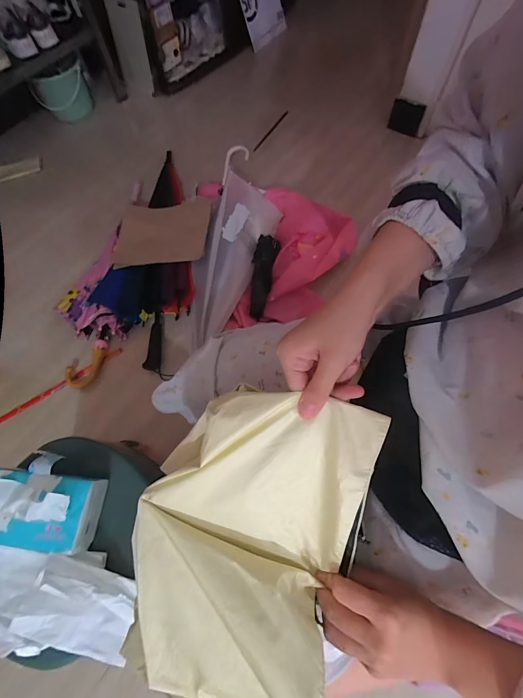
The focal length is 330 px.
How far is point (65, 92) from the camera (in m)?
1.12
